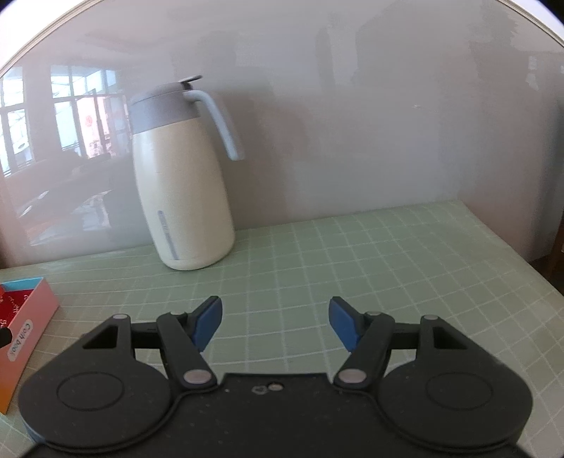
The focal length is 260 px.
How far is the spot at pixel 415,295 from the spot at pixel 403,167? (Unit: cm) Just the number.
Answer:
27.8
camera distance: the spot at pixel 415,295 less than the spot at pixel 403,167? Answer yes or no.
Answer:
yes
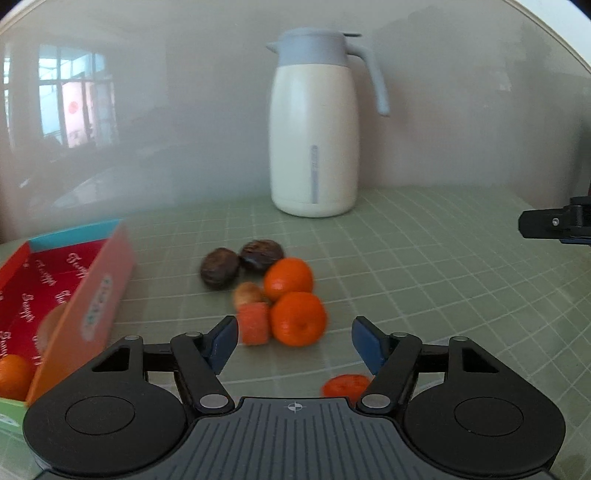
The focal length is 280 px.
How far is the spot at pixel 347,192 from the spot at pixel 357,200? (Unit: cm) Just the number.
Answer:
6.8
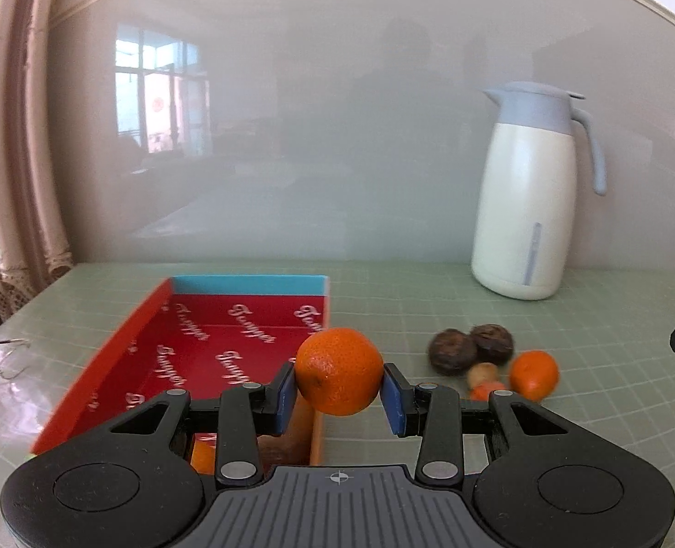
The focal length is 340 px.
How far is the spot at pixel 606,404 from the spot at pixel 354,363? (Unit: cm) Just the number.
Answer:
26.0
